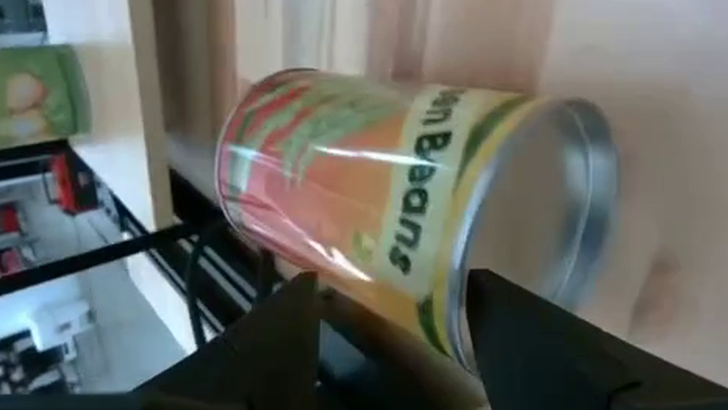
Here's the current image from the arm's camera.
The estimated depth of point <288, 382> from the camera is 0.07 meters.
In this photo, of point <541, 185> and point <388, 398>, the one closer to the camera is point <541, 185>.
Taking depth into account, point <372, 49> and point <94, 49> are 0.21 meters apart.
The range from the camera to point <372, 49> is 0.20 meters.
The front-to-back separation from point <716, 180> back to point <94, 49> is 0.19 meters.
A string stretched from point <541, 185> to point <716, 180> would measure 0.04 meters.
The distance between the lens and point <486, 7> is 0.16 meters.
